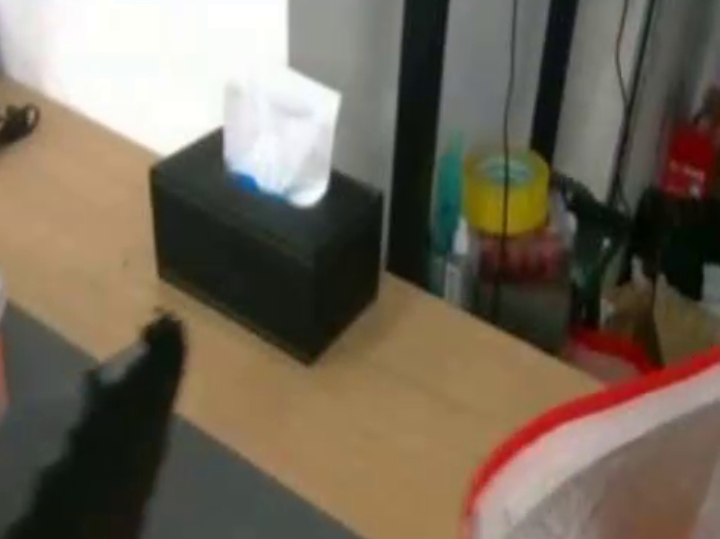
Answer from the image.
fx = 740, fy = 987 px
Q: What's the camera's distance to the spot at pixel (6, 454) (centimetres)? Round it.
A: 9 centimeters.
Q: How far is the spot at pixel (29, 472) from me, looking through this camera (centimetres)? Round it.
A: 9 centimeters.
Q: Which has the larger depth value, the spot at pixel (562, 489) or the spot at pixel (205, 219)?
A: The spot at pixel (205, 219).
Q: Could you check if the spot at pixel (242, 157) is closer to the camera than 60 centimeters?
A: No.
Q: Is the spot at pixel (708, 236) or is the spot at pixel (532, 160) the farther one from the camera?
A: The spot at pixel (708, 236).
